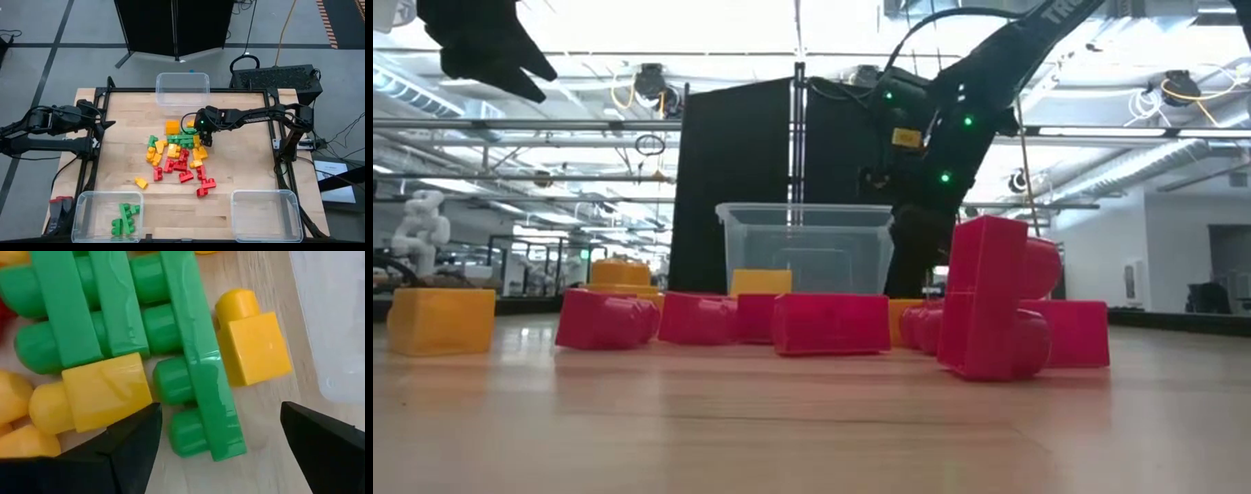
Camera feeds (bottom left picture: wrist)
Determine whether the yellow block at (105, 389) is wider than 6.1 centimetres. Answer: no
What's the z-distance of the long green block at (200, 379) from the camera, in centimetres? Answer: about 11.6 centimetres
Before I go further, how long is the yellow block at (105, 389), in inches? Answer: about 2.4 inches
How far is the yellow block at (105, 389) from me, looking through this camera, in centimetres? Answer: about 11.0 centimetres
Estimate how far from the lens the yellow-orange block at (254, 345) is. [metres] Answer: about 0.127 metres
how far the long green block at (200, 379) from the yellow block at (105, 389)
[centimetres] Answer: about 4.8 centimetres
